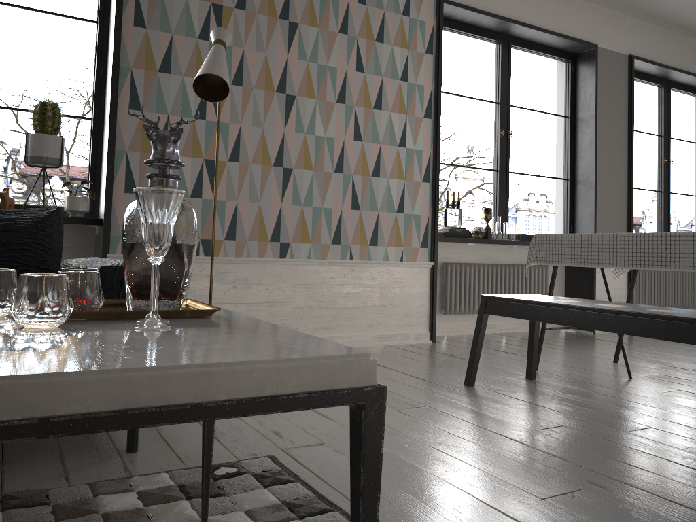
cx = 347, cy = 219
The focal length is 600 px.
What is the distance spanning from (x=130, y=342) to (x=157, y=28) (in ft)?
10.4

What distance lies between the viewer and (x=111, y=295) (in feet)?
6.12

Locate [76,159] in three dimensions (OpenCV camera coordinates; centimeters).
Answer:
(-1433, -319, 3174)

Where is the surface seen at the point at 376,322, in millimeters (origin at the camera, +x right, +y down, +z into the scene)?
(205, 726, 4258)

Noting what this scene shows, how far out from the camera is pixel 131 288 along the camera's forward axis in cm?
116

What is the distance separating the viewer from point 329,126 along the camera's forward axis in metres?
4.13

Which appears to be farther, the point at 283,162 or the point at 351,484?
the point at 283,162

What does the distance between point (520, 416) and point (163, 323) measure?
1855 millimetres

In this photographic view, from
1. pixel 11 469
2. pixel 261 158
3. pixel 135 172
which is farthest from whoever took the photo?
pixel 261 158

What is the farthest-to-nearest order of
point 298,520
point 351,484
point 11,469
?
point 11,469, point 298,520, point 351,484

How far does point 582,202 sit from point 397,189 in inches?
83.0

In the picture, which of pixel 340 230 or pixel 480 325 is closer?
pixel 480 325

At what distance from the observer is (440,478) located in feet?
5.71

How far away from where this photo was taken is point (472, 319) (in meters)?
5.07

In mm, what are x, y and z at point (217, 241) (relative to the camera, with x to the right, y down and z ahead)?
(-808, 134, 3714)

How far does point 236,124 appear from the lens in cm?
380

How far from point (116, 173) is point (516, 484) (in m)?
2.70

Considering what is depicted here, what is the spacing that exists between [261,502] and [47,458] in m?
0.75

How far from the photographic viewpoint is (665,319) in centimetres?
215

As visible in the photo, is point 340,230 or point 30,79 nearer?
point 340,230

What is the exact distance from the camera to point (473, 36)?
16.7 ft

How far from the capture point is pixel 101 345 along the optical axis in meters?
0.79

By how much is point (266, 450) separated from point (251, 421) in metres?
0.35
